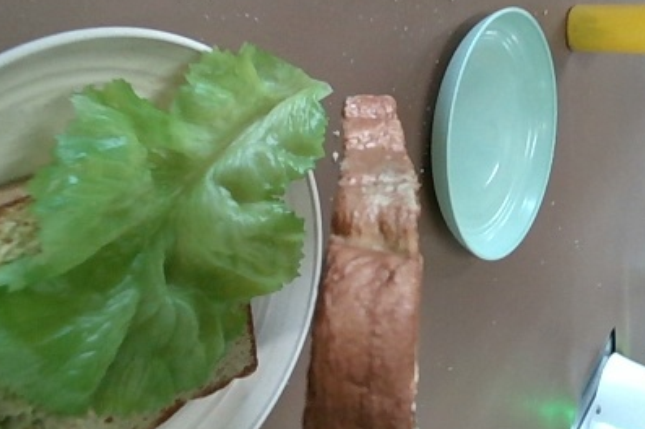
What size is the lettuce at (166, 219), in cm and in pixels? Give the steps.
Real size ≈ 15.8 cm
Edges: (64, 413), (257, 48)
Size in pixels = √((257 − 64)² + (413 − 48)²) = 413 px
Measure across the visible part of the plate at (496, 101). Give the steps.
Real size ≈ 19.9 cm
Edges: (494, 13), (494, 259)
Size in pixels = 259 − 13 = 246 px
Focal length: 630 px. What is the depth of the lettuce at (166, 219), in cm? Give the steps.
Depth = focal length × real size ÷ size in pixels = 630 × 15.8 ÷ 413 = 24.1 cm
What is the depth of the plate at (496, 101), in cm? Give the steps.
Depth = focal length × real size ÷ size in pixels = 630 × 19.9 ÷ 246 = 51.0 cm
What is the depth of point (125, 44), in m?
0.24
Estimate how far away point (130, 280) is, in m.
0.23
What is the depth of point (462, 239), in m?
0.48
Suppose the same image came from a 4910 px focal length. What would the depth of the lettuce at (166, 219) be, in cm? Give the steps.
Depth = focal length × real size ÷ size in pixels = 4910 × 15.8 ÷ 413 = 187.8 cm
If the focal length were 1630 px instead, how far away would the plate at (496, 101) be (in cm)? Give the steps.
Depth = focal length × real size ÷ size in pixels = 1630 × 19.9 ÷ 246 = 131.9 cm
